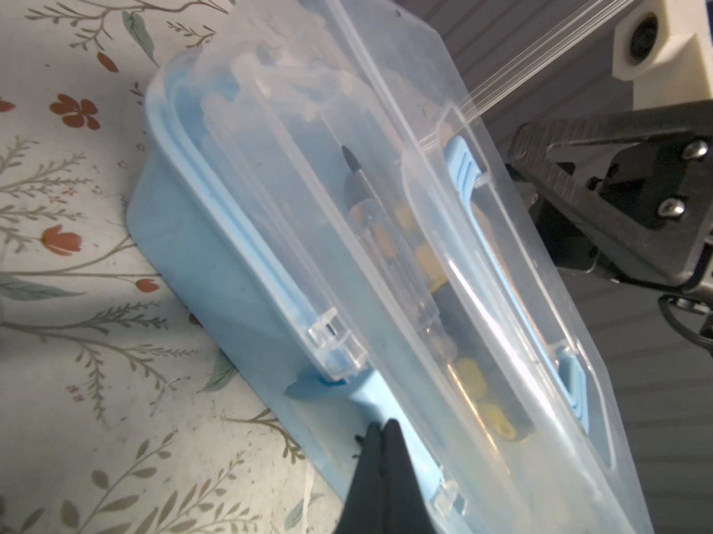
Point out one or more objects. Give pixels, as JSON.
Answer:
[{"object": "clear lid clip", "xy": [336, 344]}]

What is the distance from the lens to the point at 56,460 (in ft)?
0.352

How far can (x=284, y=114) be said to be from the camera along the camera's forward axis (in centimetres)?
9.2

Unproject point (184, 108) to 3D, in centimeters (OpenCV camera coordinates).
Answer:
(-4.7, -4.1, 8.8)

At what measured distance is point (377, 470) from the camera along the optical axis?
73 millimetres

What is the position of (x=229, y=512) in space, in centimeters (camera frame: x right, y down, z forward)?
(-5.3, 9.7, 13.3)

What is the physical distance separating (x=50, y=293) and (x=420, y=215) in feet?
0.447

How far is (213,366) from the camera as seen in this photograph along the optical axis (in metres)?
0.149

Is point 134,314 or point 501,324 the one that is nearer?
point 501,324

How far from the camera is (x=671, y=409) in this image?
466 mm

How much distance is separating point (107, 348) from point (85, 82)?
119 mm

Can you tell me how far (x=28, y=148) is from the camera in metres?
0.131

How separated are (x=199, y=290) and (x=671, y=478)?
2.536 feet

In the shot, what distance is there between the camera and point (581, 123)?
0.374ft

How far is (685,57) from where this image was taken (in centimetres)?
13.3

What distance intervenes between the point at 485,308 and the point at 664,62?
0.560 ft

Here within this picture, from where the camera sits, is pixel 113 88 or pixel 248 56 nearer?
pixel 248 56

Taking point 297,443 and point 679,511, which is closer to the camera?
point 297,443
